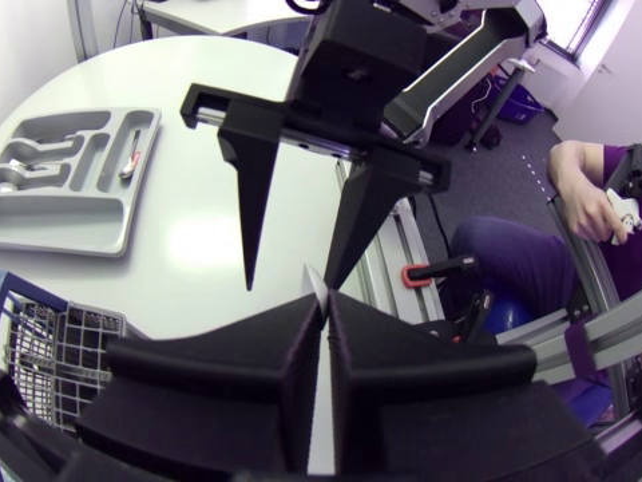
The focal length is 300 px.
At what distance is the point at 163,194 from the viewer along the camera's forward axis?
405 mm

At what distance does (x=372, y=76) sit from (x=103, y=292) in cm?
39.2

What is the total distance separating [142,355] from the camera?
39 mm

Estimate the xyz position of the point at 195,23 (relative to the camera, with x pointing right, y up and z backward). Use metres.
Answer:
(-0.404, 0.675, -0.716)

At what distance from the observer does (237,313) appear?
1.140 ft

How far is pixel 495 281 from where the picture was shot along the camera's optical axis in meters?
0.761

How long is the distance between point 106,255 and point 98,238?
0.060 m

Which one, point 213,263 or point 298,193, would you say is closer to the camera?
point 213,263

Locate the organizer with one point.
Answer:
[60,188]

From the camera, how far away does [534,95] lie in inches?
99.28

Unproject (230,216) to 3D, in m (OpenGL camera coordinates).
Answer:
(-0.126, 0.033, -0.410)

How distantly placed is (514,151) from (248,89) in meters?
2.218

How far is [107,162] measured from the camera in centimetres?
37.3

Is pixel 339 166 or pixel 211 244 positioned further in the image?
pixel 339 166

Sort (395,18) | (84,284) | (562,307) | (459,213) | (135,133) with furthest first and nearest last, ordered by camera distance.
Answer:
(459,213)
(562,307)
(135,133)
(84,284)
(395,18)

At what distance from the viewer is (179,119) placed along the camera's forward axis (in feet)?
1.589

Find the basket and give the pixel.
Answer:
(60, 334)

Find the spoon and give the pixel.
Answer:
(312, 280)

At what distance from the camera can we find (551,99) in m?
2.539

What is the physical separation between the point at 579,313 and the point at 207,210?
0.639 metres
